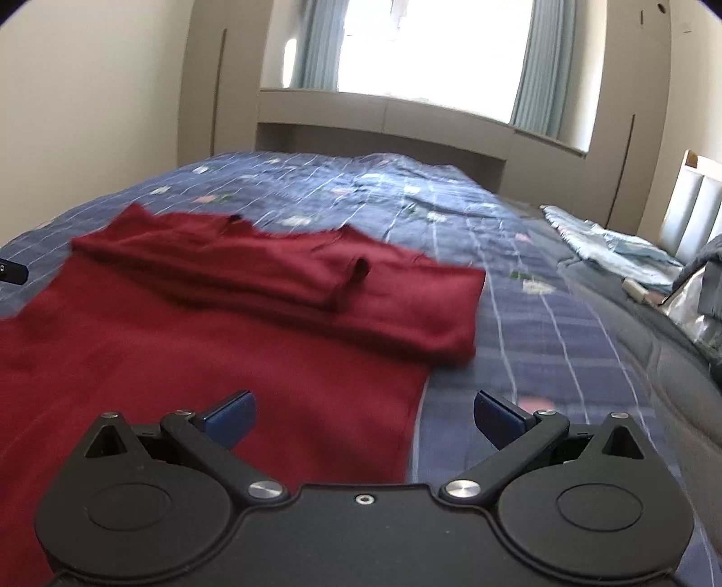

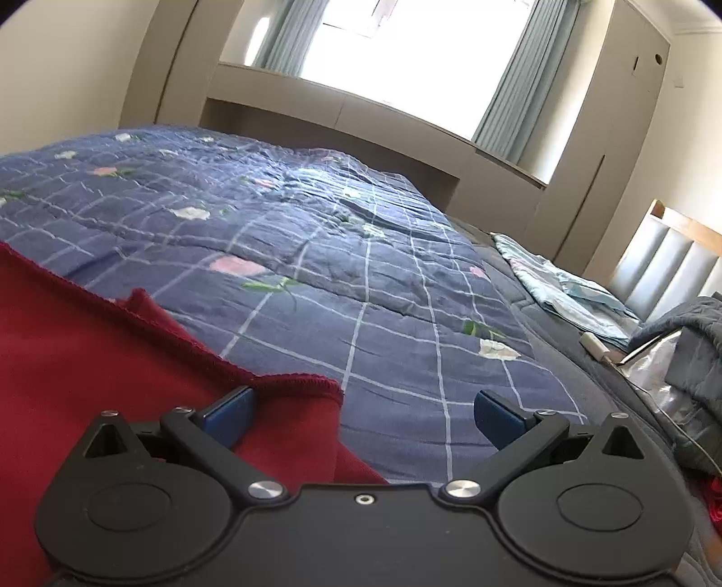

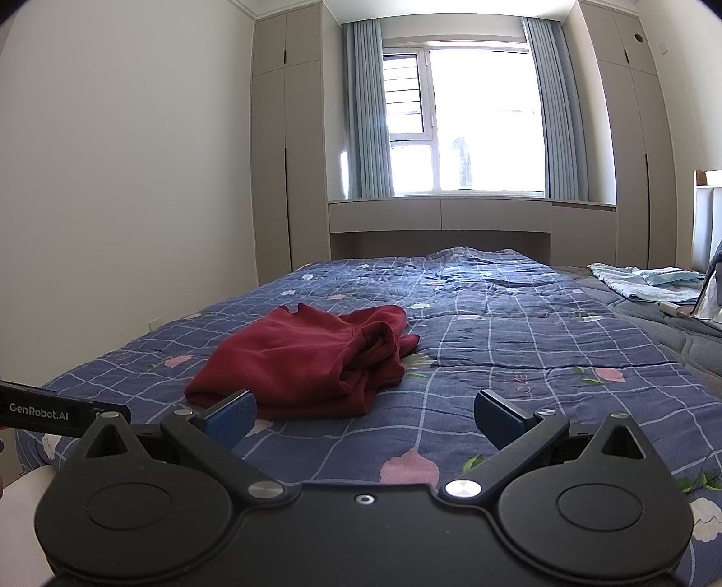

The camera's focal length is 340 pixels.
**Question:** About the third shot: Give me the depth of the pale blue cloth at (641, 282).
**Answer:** About 87.7 cm.

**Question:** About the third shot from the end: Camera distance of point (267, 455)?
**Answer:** Roughly 15.1 cm from the viewpoint.

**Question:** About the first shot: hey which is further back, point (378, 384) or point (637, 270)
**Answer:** That would be point (637, 270).

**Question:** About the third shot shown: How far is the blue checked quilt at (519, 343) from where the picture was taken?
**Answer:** Its depth is about 45.0 cm.

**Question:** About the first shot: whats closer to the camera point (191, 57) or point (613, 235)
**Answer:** Pretty sure it's point (613, 235).

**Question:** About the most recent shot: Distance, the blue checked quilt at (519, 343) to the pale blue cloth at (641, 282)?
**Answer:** roughly 85.6 cm

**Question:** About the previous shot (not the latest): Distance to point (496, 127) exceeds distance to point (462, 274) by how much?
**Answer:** Depth difference is 135.8 cm.

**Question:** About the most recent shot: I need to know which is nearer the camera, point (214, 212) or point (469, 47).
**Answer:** Point (214, 212) is closer.

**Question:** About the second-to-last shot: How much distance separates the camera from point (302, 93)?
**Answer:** About 136.2 cm.

